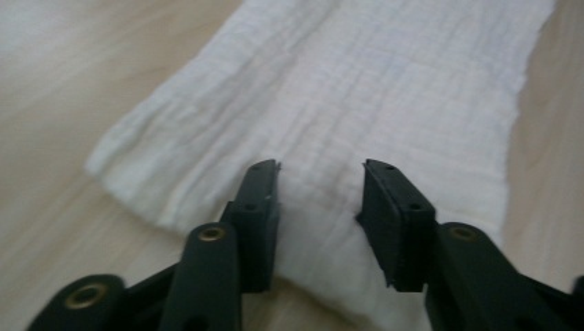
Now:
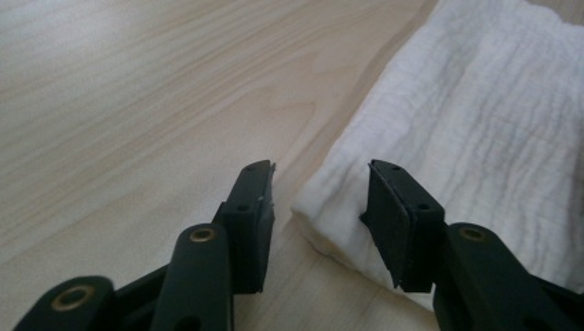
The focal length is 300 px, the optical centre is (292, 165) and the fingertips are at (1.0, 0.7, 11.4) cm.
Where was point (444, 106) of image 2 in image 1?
[307, 40]
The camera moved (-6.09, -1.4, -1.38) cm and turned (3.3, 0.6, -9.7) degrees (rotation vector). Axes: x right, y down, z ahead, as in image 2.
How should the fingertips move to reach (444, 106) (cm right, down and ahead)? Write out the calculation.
In image 1: (307, 40)
Lens distortion: small
With the camera's turn undone = (307, 40) rotated by (-3.3, -0.6, 9.7) degrees = (323, 64)
Disparity in x = 323 - 444 = -121 px
Pixels from centre = 323 - 292 = 31 px
Depth = (focal length * move right - pixels from centre * move ahead) / disparity = (300 * (-6.09) - 31 * (-1.38)) / (-121) = (-1827 - (-42.78)) / (-121) = -1784.22 / (-121) = 14.7 cm
Right of the camera = (x - centre x) * depth / focal length = (444 - 292) * 14.7 / 300 = 7.4 cm
Down from the camera = (y - centre y) * depth / focal length = (106 - 165) * 14.7 / 300 = -2.9 cm
From the fingertips = (right, down, depth) - fingertips = (7.4, -2.9, 14.7) - (1.0, 0.7, 11.4) = (6.4, -3.6, 3.3) cm
Between the fingers? no
